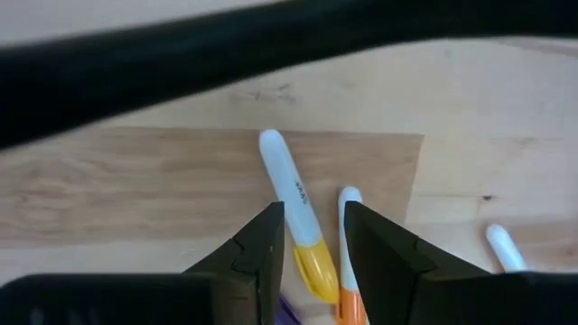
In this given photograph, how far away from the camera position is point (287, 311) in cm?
14.1

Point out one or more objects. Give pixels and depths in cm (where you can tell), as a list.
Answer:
- yellow-capped marker (297,212): 11.9 cm
- orange-capped marker (348,262)
- dark blurred bar (226,54): 10.2 cm

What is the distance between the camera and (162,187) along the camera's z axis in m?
0.111

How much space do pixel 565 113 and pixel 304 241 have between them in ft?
0.490

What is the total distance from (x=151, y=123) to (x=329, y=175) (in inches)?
2.86

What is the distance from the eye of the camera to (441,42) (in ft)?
0.392

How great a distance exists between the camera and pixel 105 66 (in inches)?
3.73

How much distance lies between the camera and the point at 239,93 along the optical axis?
0.107 m

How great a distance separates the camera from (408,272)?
0.062 m

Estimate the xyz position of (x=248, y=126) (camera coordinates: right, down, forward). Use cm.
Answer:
(-1.6, -1.5, 11.2)

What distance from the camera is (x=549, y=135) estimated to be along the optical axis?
15.1 centimetres

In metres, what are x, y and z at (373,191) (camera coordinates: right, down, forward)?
(0.038, 0.012, 0.135)

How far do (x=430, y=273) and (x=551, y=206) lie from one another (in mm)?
168

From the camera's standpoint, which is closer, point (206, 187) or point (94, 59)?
point (94, 59)

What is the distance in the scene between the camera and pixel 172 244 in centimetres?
12.0

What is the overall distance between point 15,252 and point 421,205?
170 millimetres

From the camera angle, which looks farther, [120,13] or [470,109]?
[470,109]
